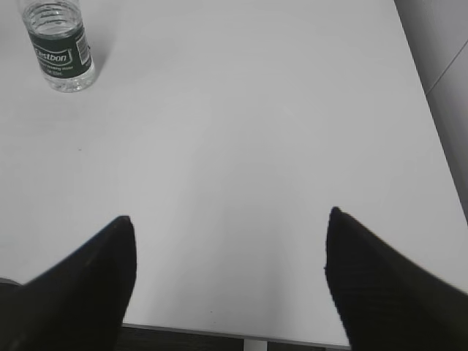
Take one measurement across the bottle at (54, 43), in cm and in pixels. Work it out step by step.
Physical size ~ 5.9 cm
Opposite edges: (34, 49), (85, 36)
Size in pixels = sqrt((85 - 34)**2 + (49 - 36)**2) = 53 px
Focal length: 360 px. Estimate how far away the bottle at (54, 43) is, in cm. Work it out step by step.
Distance from the camera = focal length * physical size / size in pixels = 360 * 5.9 / 53 = 40.1 cm
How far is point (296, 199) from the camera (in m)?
0.412
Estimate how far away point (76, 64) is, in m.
0.437
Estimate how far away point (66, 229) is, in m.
0.357
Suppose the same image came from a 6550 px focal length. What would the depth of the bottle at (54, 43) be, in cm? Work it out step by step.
Distance from the camera = focal length * physical size / size in pixels = 6550 * 5.9 / 53 = 729.2 cm
